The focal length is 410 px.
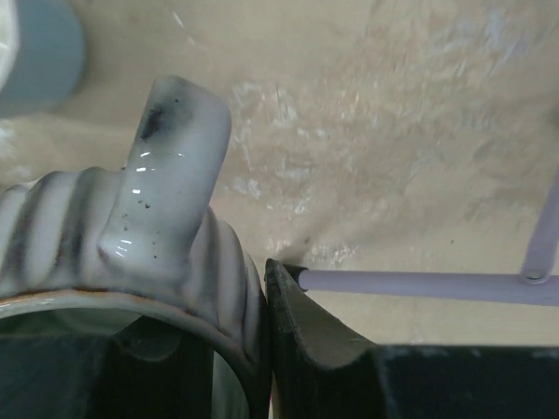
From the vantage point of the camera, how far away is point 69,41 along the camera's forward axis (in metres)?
0.208

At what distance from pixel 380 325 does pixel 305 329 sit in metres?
0.258

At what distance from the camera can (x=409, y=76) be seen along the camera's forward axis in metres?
0.273

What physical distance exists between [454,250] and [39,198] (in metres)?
0.291

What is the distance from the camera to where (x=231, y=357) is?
81mm

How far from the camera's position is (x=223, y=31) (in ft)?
0.819

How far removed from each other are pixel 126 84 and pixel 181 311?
214mm

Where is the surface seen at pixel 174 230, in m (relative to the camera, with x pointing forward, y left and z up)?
(0.076, 0.020, -0.004)

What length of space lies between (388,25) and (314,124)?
76mm

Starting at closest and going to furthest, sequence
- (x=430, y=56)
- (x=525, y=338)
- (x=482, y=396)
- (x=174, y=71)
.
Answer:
1. (x=482, y=396)
2. (x=174, y=71)
3. (x=430, y=56)
4. (x=525, y=338)

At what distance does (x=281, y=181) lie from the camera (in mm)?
278

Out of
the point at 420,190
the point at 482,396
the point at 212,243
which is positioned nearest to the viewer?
the point at 482,396

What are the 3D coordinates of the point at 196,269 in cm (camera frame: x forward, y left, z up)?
(8.3, 1.7, -1.2)

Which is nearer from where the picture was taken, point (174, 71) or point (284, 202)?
point (174, 71)

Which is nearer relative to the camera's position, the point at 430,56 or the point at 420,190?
the point at 430,56

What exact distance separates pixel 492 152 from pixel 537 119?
36 mm

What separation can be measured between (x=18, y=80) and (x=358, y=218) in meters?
0.220

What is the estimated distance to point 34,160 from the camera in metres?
0.251

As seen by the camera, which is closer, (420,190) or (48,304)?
(48,304)

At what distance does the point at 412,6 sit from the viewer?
0.861 ft

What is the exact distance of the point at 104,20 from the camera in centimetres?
23.8

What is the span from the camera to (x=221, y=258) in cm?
9.2

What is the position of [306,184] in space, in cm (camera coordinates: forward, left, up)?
(28.1, -1.8, 1.7)
